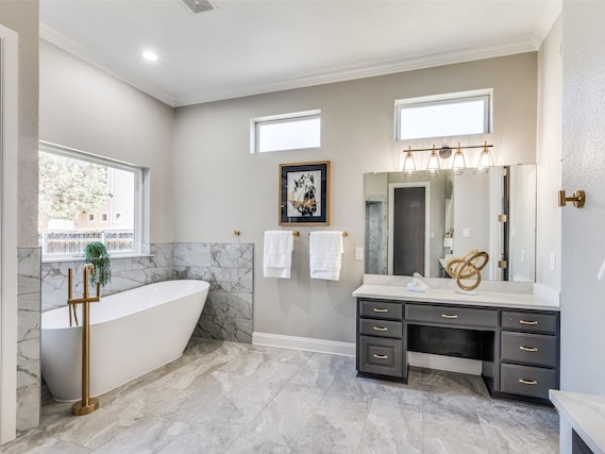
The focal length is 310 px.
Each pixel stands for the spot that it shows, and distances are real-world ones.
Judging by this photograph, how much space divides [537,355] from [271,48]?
3154 millimetres

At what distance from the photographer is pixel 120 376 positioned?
2.45m

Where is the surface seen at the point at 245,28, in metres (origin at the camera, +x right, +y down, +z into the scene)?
(-0.44, -1.56, 2.43)

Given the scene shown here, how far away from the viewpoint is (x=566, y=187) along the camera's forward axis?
44.2 inches

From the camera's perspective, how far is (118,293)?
312 cm

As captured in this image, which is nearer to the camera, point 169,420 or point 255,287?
point 169,420

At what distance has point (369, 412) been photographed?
2.07 m

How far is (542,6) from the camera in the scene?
207 centimetres

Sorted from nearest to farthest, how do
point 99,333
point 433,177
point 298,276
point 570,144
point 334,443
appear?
point 570,144 → point 334,443 → point 99,333 → point 433,177 → point 298,276

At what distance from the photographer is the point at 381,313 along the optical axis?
2.46m

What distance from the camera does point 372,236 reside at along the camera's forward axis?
9.70 feet

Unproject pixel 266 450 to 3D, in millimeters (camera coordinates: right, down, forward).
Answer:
(-198, 1247, 1727)

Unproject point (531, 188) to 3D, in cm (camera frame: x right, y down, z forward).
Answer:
(190, -32, 247)

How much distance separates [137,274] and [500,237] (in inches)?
140

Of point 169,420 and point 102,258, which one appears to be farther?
point 102,258

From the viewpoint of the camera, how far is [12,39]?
6.06 ft

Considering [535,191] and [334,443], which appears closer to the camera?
[334,443]

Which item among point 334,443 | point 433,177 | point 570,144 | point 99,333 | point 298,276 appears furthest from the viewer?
point 298,276

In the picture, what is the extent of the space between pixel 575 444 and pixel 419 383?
179cm

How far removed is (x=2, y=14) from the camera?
5.96 ft

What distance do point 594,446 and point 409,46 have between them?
2811mm

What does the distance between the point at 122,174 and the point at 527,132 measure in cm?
393

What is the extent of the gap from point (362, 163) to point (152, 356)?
2.56m
